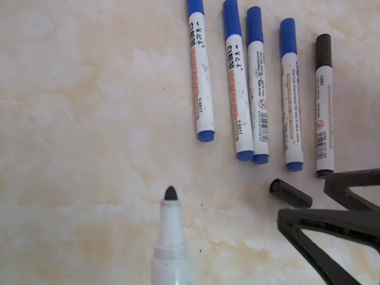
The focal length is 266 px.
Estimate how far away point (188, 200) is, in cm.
20.6
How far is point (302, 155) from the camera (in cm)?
22.8
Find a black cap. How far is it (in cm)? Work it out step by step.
Pixel: (323, 48)
Edge pixels: (323, 34), (323, 66)
Apparent size = 66 - 34 = 32 px
Real size ≈ 3.2 cm
Distance = focal length * real size / apparent size = 266 * 3.2 / 32 = 26.6 cm
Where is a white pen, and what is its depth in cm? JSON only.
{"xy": [170, 259], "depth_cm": 8.3}
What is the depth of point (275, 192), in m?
0.219
